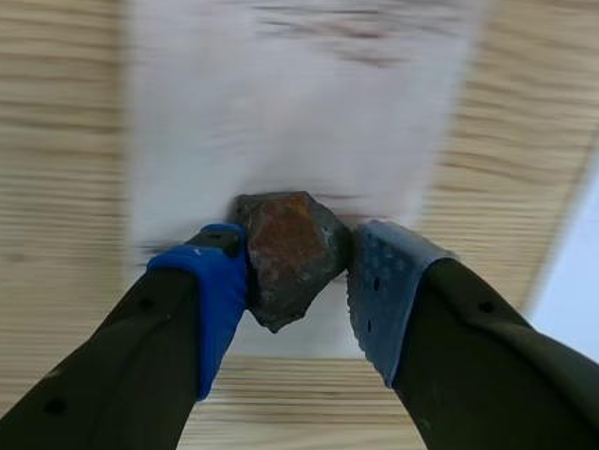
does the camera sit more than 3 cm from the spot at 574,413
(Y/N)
Y
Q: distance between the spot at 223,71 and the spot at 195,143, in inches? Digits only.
0.6
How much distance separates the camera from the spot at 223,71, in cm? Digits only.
10.4
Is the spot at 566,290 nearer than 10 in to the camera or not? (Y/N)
Y
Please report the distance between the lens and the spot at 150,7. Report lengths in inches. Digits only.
3.7
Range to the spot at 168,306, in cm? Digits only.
9.7
